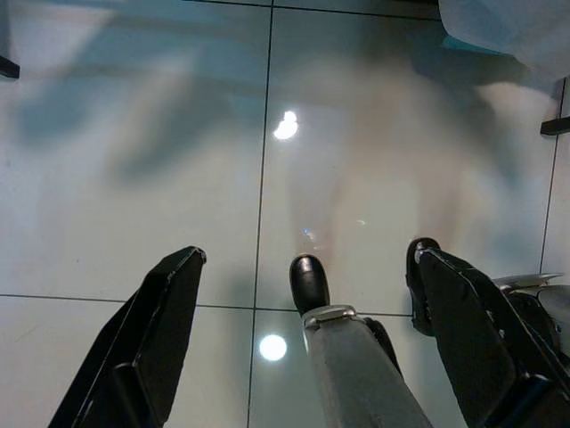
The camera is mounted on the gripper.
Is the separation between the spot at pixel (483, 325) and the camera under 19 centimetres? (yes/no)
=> Yes
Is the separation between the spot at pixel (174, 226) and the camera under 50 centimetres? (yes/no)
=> No
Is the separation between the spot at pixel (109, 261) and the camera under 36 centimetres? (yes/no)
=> No
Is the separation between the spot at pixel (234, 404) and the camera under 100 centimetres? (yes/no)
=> Yes
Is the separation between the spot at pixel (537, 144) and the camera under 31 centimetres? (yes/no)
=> No
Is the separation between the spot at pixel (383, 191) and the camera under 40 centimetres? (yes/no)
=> No
